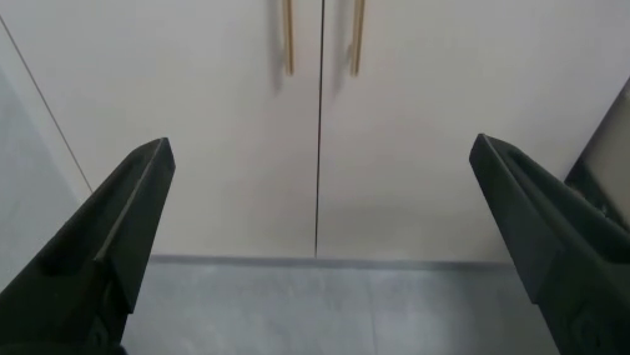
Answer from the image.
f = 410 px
1. which is nearer, the point at (x=467, y=274) or the point at (x=40, y=209)
the point at (x=40, y=209)
2. which is deeper the point at (x=174, y=231) or the point at (x=253, y=31)
the point at (x=174, y=231)
3. How far into the scene is the point at (x=19, y=70), counting from the camera?
20.5 in
4. What's the range from the camera to the point at (x=184, y=78)?
20.8 in
5. What's the distance between the point at (x=523, y=110) and the point at (x=253, y=31)?
14.8 in
6. What's the depth to the point at (x=523, y=110)?
22.3 in
